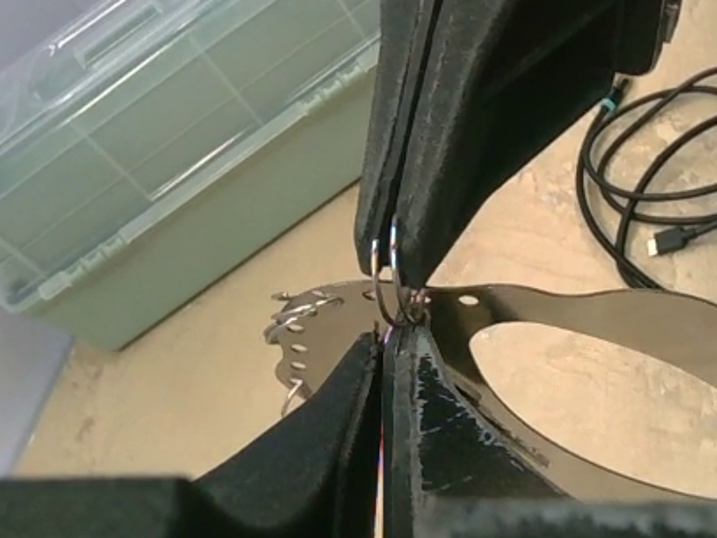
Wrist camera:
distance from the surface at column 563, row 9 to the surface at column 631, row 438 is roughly 0.342 m
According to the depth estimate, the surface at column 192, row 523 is 0.039 m from the camera.
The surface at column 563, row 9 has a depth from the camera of 0.150 m.
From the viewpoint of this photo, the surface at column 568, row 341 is 0.492 m away.
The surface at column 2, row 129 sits 0.631 m from the camera.
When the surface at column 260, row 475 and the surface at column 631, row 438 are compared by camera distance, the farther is the surface at column 631, row 438.
